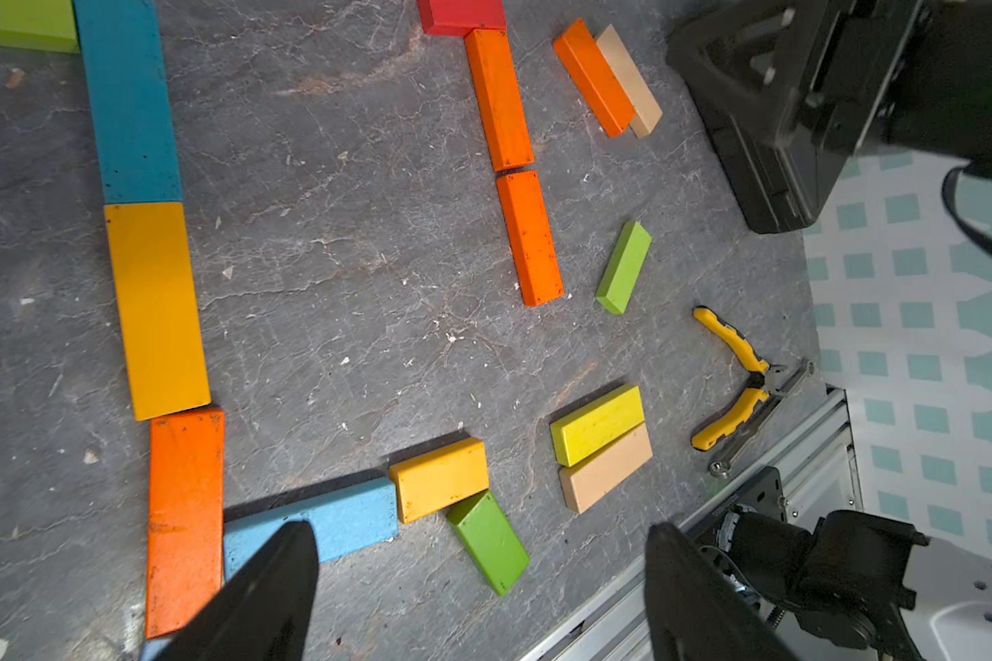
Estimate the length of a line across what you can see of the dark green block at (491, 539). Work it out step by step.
Real size ≈ 6.4 cm
Edge pixels: (465, 499), (517, 579)
Size in the image = √((517 - 465)² + (579 - 499)²) = 95 px
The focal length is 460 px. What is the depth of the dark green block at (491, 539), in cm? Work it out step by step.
Depth = focal length × real size / size in the image = 460 × 6.4 / 95 = 31.0 cm
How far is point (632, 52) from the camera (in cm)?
42.6
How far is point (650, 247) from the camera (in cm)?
42.1
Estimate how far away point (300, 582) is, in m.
0.09
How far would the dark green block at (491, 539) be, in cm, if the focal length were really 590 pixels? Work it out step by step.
Depth = focal length × real size / size in the image = 590 × 6.4 / 95 = 39.7 cm
